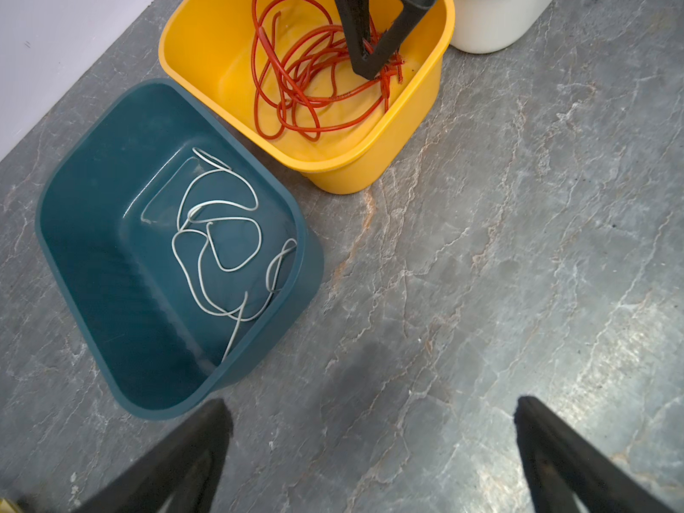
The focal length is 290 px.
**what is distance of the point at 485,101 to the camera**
0.23 meters

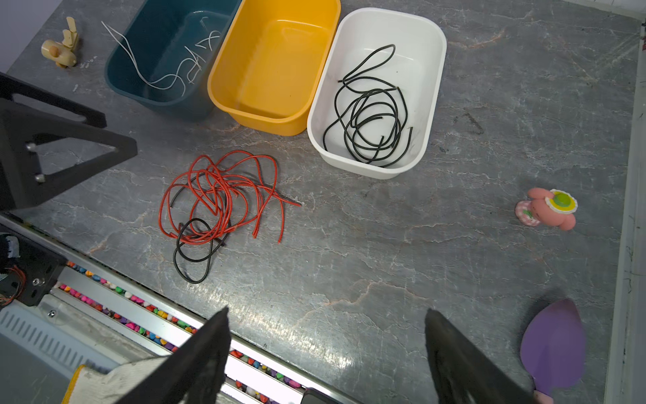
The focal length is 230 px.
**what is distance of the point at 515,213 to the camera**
0.33 meters

